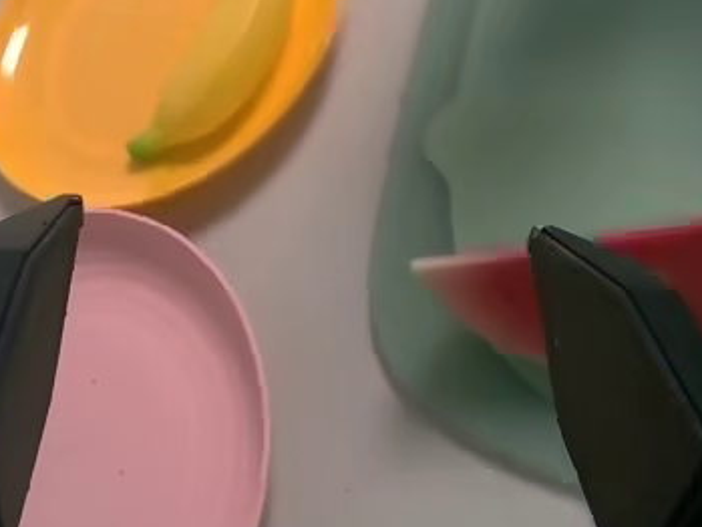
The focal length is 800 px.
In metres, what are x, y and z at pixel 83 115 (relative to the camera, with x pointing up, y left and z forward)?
(0.069, 0.126, 0.359)

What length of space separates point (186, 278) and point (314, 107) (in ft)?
0.297

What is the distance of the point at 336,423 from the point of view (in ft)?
0.889

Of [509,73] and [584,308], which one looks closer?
[584,308]

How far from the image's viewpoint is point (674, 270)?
19.5 cm

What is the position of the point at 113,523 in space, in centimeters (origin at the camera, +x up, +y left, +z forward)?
(-9.4, 8.6, 28.5)

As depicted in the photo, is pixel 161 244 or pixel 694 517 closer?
pixel 694 517

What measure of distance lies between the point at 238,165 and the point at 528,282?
0.157 meters

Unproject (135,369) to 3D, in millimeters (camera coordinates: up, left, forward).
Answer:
(-40, 82, 297)

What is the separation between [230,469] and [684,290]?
15.0 centimetres

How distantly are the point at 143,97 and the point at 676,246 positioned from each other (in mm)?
242

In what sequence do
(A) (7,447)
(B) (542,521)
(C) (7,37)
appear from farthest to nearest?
(C) (7,37)
(B) (542,521)
(A) (7,447)

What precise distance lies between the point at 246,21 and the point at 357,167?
0.076m

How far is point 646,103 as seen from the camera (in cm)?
28.9

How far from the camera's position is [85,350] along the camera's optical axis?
0.308 m

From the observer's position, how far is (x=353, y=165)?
31.2cm

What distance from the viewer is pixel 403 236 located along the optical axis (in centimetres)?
29.1

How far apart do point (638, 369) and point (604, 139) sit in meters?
0.206

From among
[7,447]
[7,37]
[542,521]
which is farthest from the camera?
[7,37]

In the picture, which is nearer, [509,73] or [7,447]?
[7,447]

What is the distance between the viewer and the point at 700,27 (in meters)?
0.292

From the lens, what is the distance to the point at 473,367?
0.260 metres

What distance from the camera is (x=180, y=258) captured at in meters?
0.286
